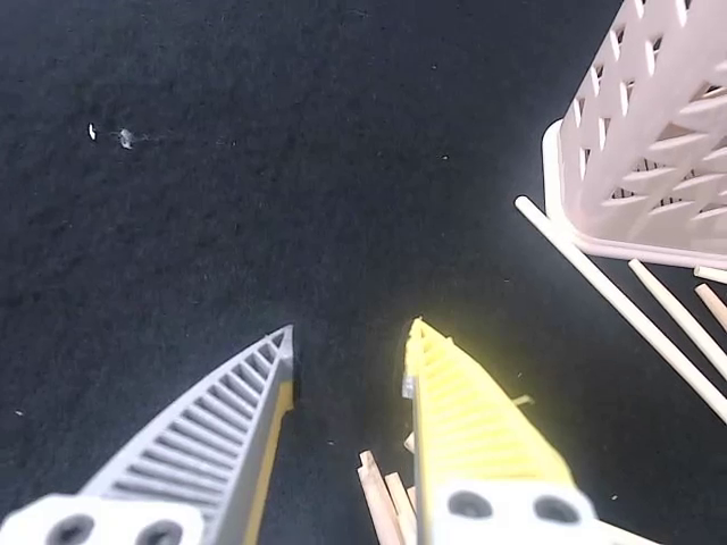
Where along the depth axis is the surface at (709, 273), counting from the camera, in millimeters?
I'd estimate 199 mm.

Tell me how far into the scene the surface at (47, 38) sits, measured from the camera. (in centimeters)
25.3 cm from the camera.

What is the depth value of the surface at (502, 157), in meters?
0.229 m, roughly.

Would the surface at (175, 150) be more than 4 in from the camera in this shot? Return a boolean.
True

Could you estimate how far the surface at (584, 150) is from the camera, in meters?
0.199 m.

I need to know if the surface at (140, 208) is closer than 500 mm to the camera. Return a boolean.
True

